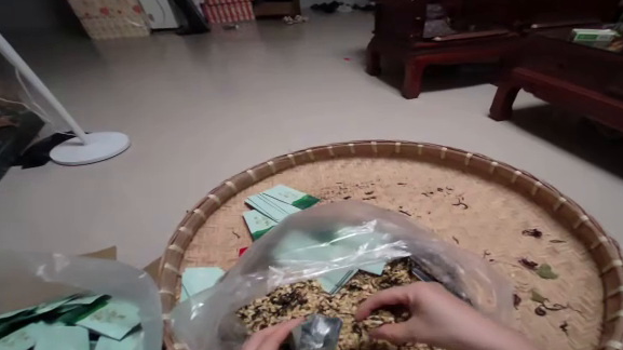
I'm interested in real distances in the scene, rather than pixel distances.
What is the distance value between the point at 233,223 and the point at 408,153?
1.403 ft

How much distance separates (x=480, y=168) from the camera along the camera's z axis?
2.236 feet

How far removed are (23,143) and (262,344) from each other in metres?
2.263

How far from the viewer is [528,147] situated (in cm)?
159.1

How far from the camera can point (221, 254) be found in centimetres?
61.8

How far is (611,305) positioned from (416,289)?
0.314 meters

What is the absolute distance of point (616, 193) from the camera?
128.8 centimetres

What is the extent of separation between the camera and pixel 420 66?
188.6 centimetres

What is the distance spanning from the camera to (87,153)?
1.826 m

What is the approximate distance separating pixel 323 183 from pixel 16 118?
7.066ft

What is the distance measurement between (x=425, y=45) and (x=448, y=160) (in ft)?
4.870

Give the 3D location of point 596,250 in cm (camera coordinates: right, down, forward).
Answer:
(43.0, 15.1, 46.5)

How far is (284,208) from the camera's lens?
669 millimetres

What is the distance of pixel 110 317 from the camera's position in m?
0.505

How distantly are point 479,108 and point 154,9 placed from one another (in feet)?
13.714

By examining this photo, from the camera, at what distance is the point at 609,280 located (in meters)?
0.427

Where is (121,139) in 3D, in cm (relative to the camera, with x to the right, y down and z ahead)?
(-95.7, -23.5, 181.0)

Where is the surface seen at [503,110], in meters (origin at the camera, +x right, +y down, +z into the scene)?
(1.051, -0.461, 1.774)
